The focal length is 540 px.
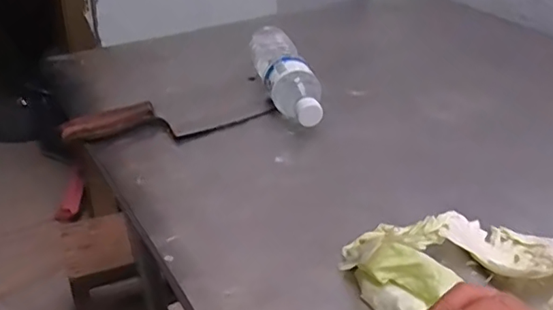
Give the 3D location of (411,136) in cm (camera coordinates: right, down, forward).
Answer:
(17.1, -2.3, 68.7)

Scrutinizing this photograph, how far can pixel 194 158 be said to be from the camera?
64.9 cm

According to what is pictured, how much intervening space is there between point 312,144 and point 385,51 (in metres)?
0.316

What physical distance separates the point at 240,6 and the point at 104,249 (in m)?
1.178

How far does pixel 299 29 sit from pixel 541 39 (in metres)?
0.412

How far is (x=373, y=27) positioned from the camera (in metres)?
1.012

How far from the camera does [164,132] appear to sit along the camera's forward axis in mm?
691

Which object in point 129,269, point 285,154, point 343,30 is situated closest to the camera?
point 285,154

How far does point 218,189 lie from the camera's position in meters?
0.597

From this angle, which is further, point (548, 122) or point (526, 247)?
point (548, 122)

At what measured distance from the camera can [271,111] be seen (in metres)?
0.749

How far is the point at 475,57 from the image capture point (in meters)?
0.874

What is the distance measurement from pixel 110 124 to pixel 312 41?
392 millimetres

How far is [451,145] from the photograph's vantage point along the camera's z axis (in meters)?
0.671

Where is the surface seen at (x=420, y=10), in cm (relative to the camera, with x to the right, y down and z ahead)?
(28.6, -28.7, 107.9)

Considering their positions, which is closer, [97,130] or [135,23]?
[97,130]

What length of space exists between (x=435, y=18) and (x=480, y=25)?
88 millimetres

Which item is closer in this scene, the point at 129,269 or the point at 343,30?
the point at 343,30

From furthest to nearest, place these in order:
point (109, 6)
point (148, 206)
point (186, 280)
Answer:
point (109, 6) > point (148, 206) > point (186, 280)

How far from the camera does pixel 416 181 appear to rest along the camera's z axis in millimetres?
613

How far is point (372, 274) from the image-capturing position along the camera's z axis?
450 millimetres

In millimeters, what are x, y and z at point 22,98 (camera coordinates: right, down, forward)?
(-1054, -234, 2259)

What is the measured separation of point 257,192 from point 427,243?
0.189 meters
